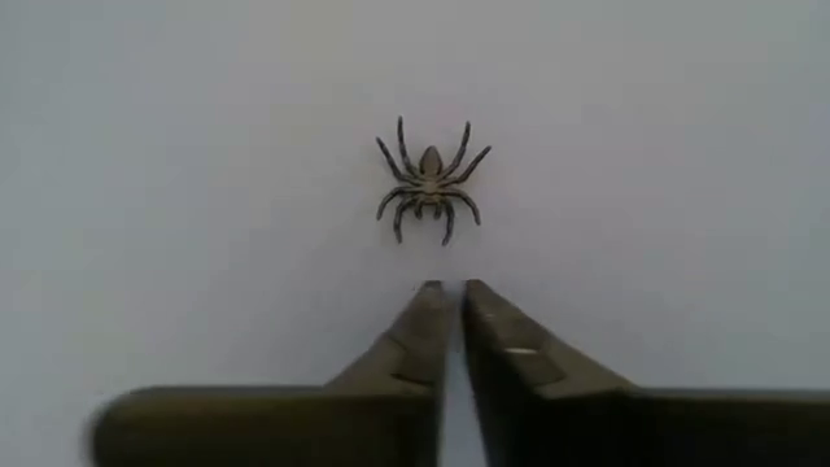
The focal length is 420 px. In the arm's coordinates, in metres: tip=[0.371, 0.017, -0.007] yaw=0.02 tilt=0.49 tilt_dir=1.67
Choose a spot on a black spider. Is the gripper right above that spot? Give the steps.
Black spider: at (431, 195)
Going straight down, the gripper lands at: (453, 301)
Error right in the image ≈ -0.005 m
Error up in the image ≈ 0.028 m
Image right, in the arm's axes = (cos(yaw), sin(yaw)) = (cos(0.02), sin(0.02)) = (1.000, 0.020)
Image up, in the arm's axes = (-sin(yaw), cos(yaw)) = (-0.020, 1.000)
Move = error right × image right + error up × image up = -0.005 × (1.000, 0.020) + 0.028 × (-0.020, 1.000) = (-0.006, 0.028) m
Goal = tip + move = (0.371, 0.017) + (-0.006, 0.028) = (0.365, 0.045) m
Distance to move = √((-0.006)² + 0.028²) = 0.029 m
Lined up (within 0.02 m)? 0.029 ≥ 0.02, so no
